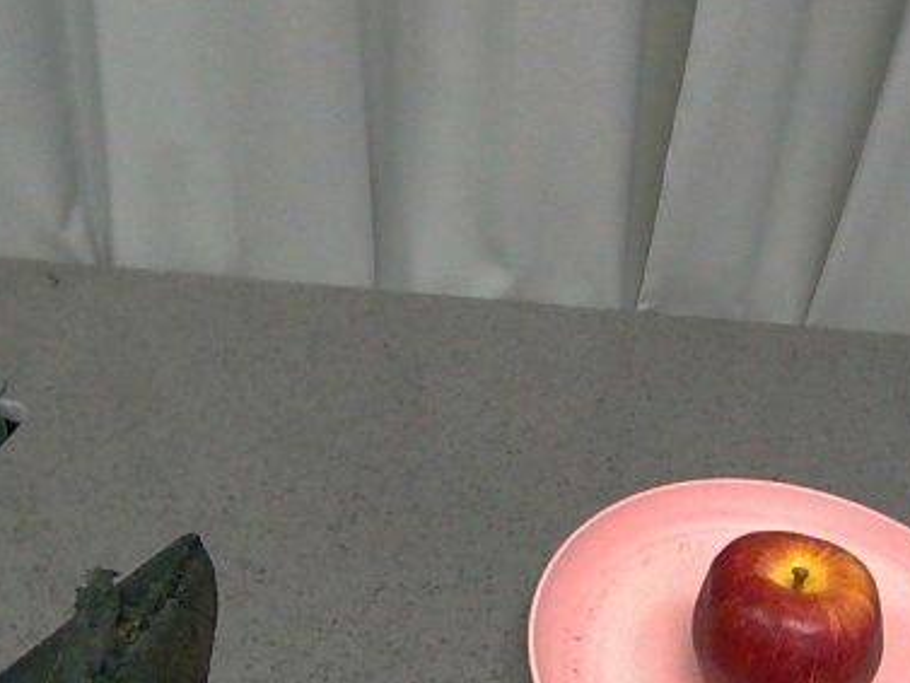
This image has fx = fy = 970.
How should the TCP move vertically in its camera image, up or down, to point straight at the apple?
down
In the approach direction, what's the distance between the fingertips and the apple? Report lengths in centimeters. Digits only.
20
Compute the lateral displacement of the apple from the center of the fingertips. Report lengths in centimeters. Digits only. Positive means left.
-10
